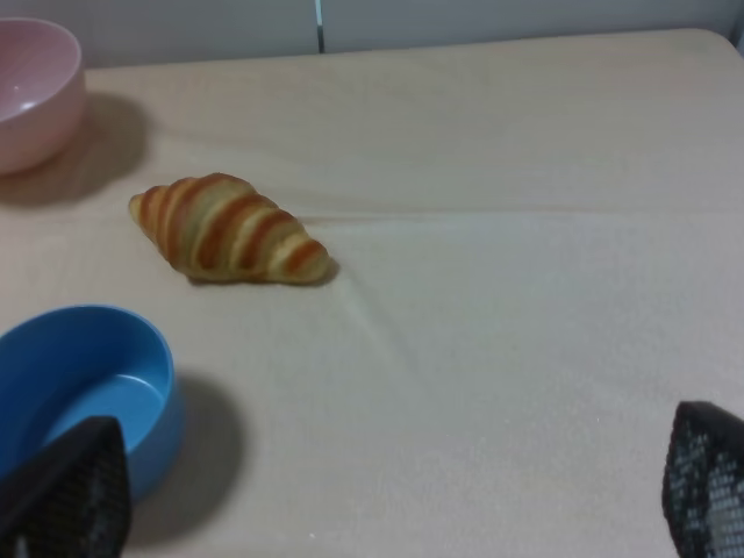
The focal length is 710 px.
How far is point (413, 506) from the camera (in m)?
0.387
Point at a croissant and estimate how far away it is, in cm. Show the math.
Pixel: (229, 230)
Opposite edges: (139, 226), (305, 230)
Apparent span = √((305 - 139)² + (230 - 226)²) = 166 px
Actual span ≈ 11.7 cm
Distance = focal length × actual span / apparent span = 710 × 11.7 / 166 = 50.0 cm
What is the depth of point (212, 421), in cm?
42.2
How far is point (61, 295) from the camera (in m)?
0.486
